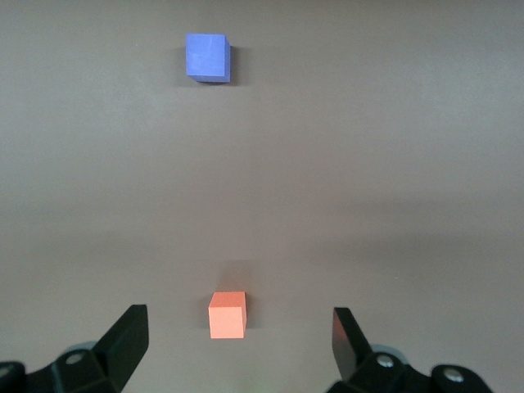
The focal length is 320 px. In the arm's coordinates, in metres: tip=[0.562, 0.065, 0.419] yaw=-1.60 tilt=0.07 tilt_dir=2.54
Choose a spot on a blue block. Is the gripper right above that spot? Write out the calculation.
Blue block: at (208, 51)
Spot straight below the gripper: (264, 190)
Offset right in the image ≈ -0.082 m
Offset up in the image ≈ 0.224 m
Image right, in the arm's axes = (cos(yaw), sin(yaw)) = (cos(-1.60), sin(-1.60)) = (-0.029, -1.000)
Image up, in the arm's axes = (-sin(yaw), cos(yaw)) = (1.000, -0.029)
Move = offset right × image right + offset up × image up = -0.082 × (-0.029, -1.000) + 0.224 × (1.000, -0.029) = (0.226, 0.076) m
Target = tip + move = (0.562, 0.065) + (0.226, 0.076) = (0.788, 0.141) m
Distance to move = √(0.226² + 0.076²) = 0.238 m
Lined up (within 0.02 m)? 0.238 ≥ 0.02, so no
